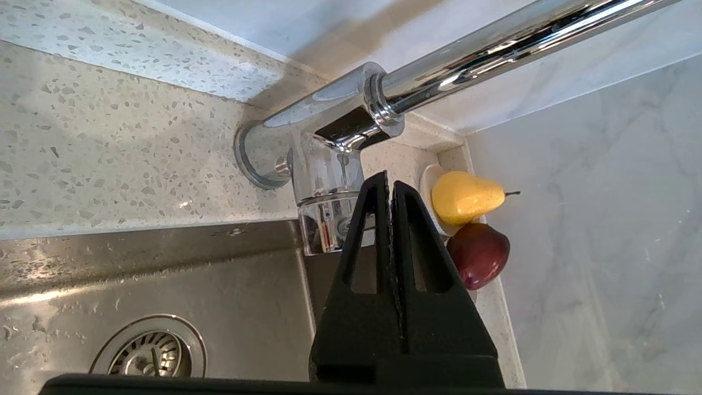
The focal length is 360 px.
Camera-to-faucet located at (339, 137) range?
Looks like 23.3 cm.
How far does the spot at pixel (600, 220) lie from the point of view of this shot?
That's 45.8 cm.
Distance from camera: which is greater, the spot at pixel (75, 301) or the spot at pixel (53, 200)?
The spot at pixel (75, 301) sits farther back.
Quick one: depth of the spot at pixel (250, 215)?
That's 26.3 cm.
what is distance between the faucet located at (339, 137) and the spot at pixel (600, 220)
Roughly 40.5 cm.
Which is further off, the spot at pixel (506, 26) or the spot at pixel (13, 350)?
Looks like the spot at pixel (13, 350).
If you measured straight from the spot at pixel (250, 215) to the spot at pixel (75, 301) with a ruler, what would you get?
21.8 cm
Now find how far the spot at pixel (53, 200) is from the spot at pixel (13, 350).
They're about 22.0 cm apart.
